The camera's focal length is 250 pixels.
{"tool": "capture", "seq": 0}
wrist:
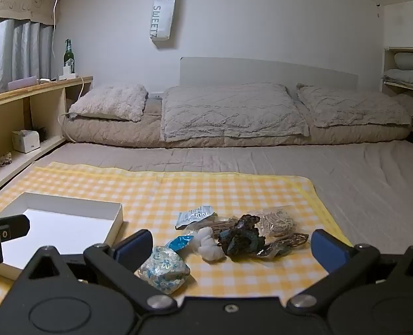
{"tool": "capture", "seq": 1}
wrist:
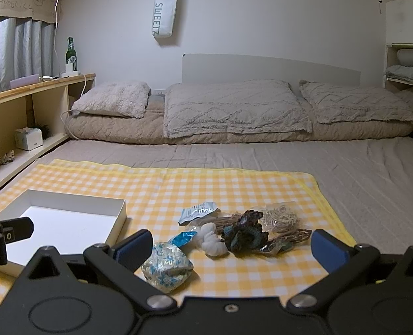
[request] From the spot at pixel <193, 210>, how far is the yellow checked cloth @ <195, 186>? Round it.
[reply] approx. 0.17m
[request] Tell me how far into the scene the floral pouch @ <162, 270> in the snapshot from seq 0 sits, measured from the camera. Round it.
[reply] approx. 0.37m
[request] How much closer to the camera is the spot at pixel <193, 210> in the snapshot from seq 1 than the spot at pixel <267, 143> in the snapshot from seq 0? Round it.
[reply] 0.54m
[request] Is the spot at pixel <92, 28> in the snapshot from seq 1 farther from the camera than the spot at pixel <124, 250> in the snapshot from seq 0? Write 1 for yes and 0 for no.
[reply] 1
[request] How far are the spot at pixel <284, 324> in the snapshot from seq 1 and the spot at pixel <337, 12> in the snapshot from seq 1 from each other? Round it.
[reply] approx. 1.71m
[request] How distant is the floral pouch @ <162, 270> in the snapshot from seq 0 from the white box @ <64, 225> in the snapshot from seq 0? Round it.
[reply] approx. 0.32m
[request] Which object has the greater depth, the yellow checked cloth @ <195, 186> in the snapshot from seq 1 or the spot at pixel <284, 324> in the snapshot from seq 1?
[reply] the yellow checked cloth @ <195, 186> in the snapshot from seq 1
